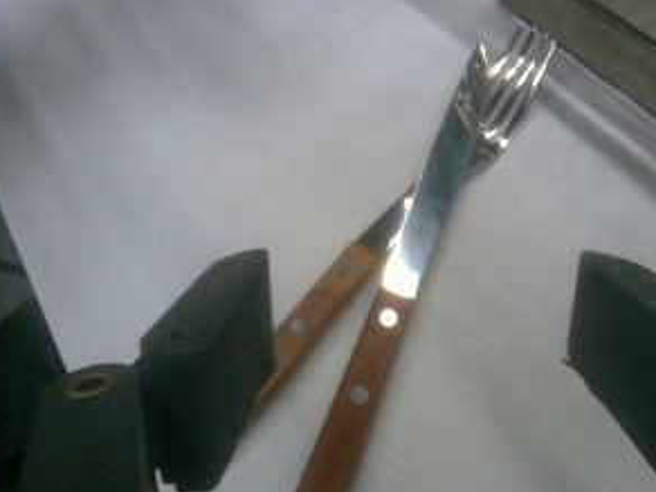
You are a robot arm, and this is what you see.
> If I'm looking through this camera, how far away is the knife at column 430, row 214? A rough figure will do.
Around 18 centimeters.
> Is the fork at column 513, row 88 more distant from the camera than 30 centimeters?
No.
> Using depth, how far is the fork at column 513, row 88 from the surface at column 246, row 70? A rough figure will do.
It's about 13 centimeters.
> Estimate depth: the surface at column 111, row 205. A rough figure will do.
It's roughly 24 centimeters from the lens.
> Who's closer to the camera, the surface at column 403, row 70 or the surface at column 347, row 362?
The surface at column 347, row 362, it seems.
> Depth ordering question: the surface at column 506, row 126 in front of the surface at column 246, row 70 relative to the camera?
Yes.
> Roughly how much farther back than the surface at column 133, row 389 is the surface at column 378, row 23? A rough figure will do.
Something like 16 centimeters.
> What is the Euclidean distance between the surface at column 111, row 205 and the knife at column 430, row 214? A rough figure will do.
Around 15 centimeters, point to point.
